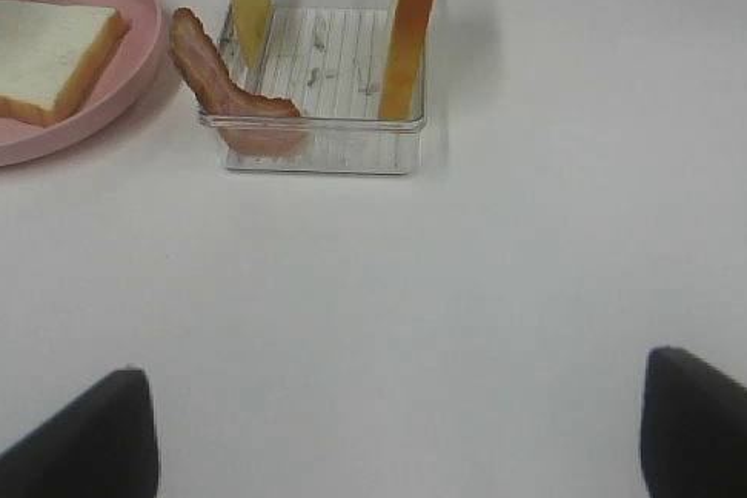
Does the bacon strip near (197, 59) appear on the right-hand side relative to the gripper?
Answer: nope
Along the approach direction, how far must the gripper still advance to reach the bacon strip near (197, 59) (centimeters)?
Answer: roughly 34 cm
